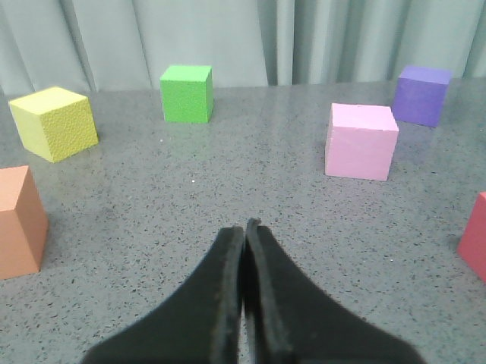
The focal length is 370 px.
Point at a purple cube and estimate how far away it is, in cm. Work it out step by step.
Pixel: (422, 86)
Edges: (414, 123), (427, 67)
Size in pixels = √((427 - 414)² + (123 - 67)²) = 57 px
Real size ≈ 7.8 cm
Depth = focal length · real size / size in pixels = 370 · 7.8 / 57 = 50.6 cm
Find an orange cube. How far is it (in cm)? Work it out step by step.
Pixel: (24, 223)
Edges: (24, 166), (24, 274)
Size in pixels = 274 - 166 = 108 px
Real size ≈ 8.2 cm
Depth = focal length · real size / size in pixels = 370 · 8.2 / 108 = 28.1 cm
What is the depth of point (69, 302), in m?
0.262
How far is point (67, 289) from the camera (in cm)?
27.1
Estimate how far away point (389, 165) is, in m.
0.379
